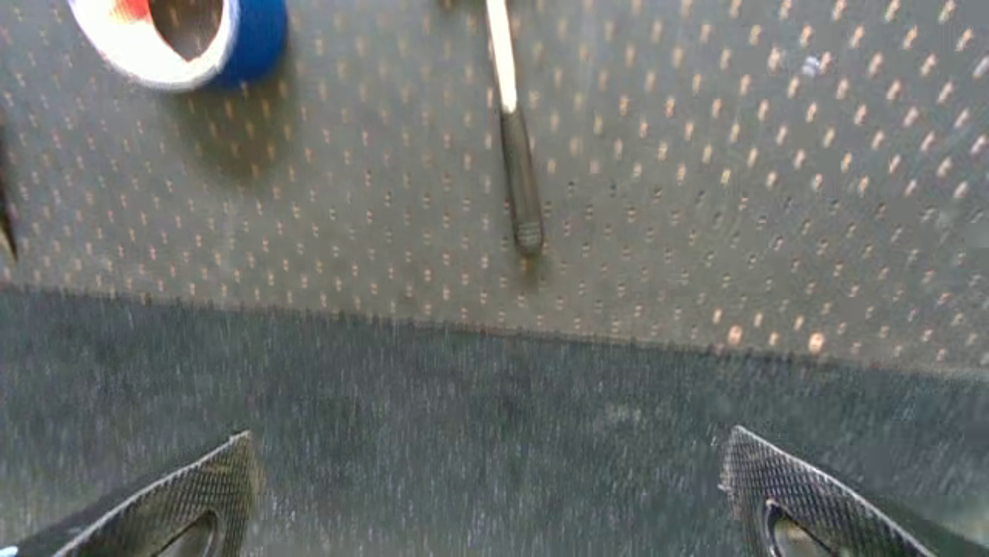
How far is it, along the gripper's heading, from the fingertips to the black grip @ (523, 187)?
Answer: 22.7 cm
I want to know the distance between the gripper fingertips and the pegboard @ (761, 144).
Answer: 25.8 cm
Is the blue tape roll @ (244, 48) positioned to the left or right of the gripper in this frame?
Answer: left
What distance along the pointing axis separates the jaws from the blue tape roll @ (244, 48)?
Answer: 22.5 cm
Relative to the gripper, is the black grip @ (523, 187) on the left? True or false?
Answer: false
